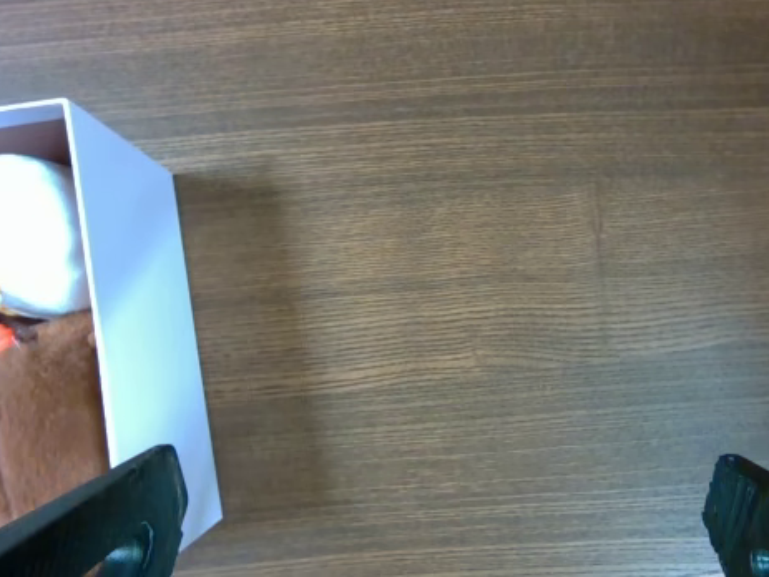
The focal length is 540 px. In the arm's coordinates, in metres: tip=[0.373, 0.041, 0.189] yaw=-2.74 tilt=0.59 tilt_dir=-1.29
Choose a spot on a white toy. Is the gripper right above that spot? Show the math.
White toy: at (4, 243)
Spot straight below the gripper: (427, 398)
Gap right in the picture ≈ -0.178 m
Gap up in the picture ≈ 0.066 m
Picture right, in the arm's axes = (cos(yaw), sin(yaw)) = (cos(-2.74), sin(-2.74)) = (-0.920, -0.391)
Picture up, in the arm's axes = (-sin(yaw), cos(yaw)) = (0.391, -0.920)
Move = gap right × picture right + gap up × picture up = -0.178 × (-0.920, -0.391) + 0.066 × (0.391, -0.920) = (0.190, 0.009) m
Goal = tip + move = (0.373, 0.041) + (0.190, 0.009) = (0.563, 0.050) m
Length of the move = √(0.190² + 0.009²) = 0.190 m
Lined up (within 0.02 m)? 0.190 ≥ 0.02, so no
